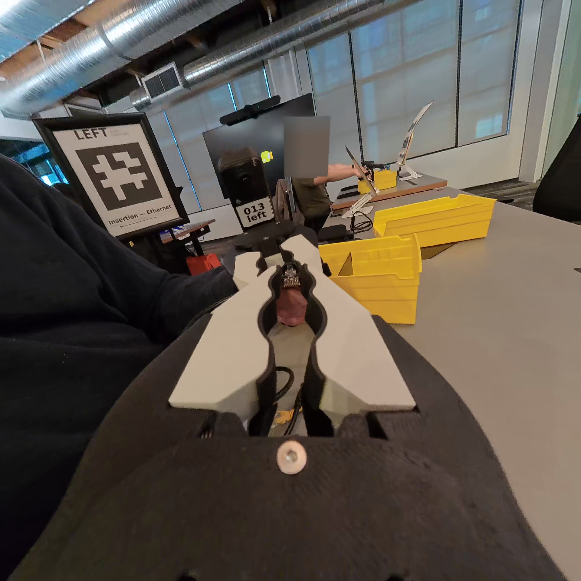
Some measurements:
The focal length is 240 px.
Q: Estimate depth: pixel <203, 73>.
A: About 389.1 centimeters from the camera.
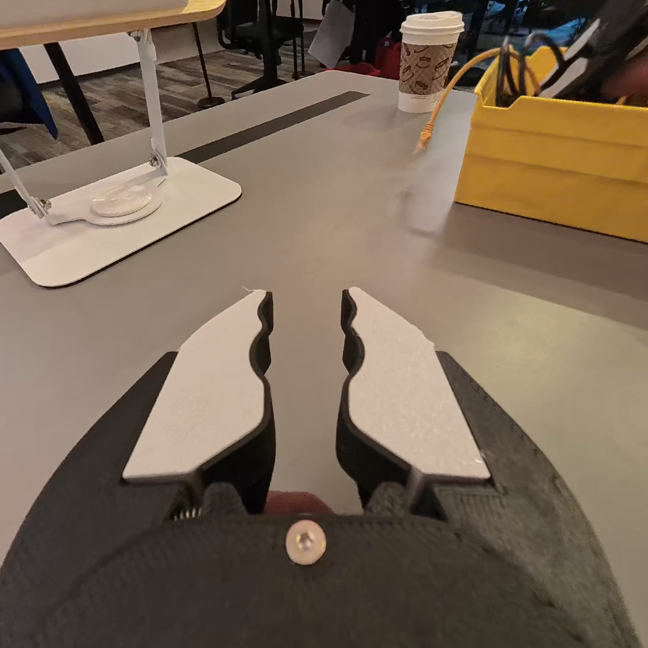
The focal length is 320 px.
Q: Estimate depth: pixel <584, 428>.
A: About 19.3 centimeters from the camera.
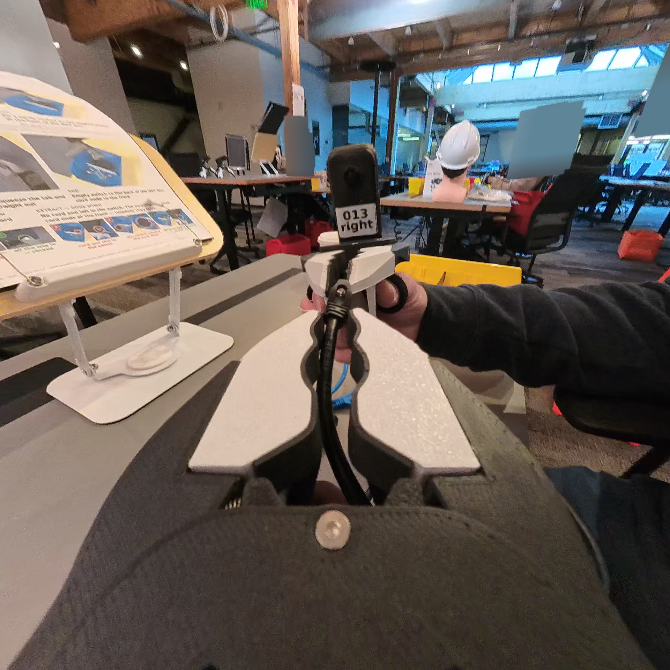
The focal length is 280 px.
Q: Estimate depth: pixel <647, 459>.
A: About 57.2 centimeters from the camera.
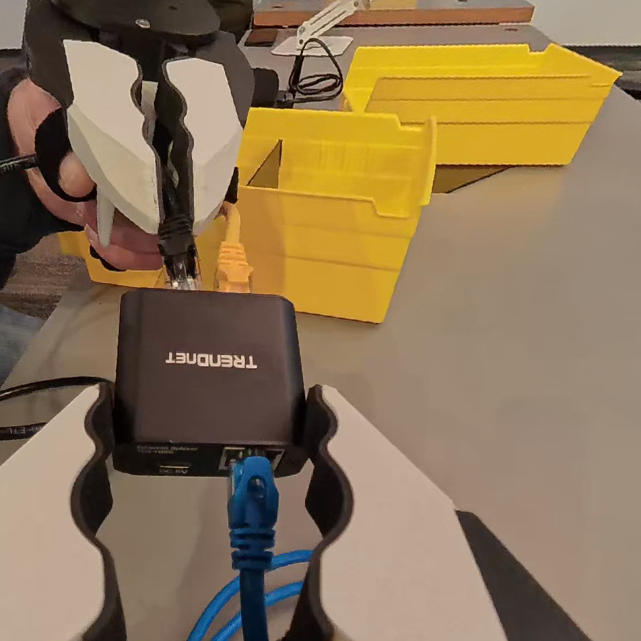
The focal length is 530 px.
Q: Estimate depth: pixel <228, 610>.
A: About 23.6 centimeters from the camera.
